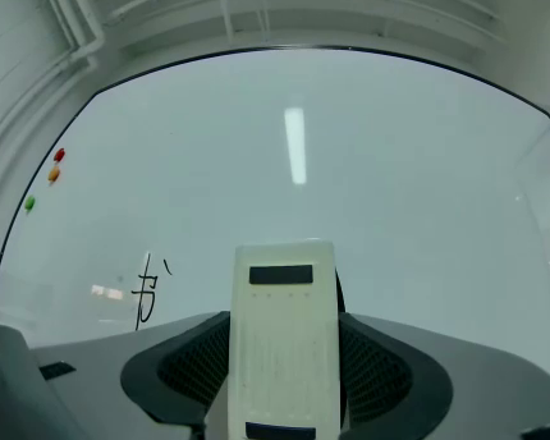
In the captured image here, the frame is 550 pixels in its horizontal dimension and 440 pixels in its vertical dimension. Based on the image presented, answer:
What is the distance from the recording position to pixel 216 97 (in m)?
0.226

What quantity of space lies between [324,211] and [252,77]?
9.24 inches

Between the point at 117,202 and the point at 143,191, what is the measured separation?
0.036 metres

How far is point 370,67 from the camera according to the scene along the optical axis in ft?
0.754

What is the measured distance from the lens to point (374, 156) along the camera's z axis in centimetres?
15.3

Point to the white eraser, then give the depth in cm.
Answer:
(287, 349), 8.9 cm

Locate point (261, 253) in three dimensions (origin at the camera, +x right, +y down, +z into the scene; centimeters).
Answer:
(-0.8, 1.9, 10.8)

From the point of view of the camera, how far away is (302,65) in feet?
0.798

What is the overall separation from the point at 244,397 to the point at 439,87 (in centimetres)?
41.3

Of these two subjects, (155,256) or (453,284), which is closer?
(453,284)

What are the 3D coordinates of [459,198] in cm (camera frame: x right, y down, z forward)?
(15.8, -1.8, 12.5)

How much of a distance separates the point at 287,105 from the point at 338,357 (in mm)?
231

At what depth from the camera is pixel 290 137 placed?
174 millimetres

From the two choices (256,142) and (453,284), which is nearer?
(453,284)

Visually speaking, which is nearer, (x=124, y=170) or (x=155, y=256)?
(x=155, y=256)

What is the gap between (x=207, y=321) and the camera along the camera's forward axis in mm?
93

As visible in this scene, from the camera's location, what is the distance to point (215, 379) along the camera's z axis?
0.082m

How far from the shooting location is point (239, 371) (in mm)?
87
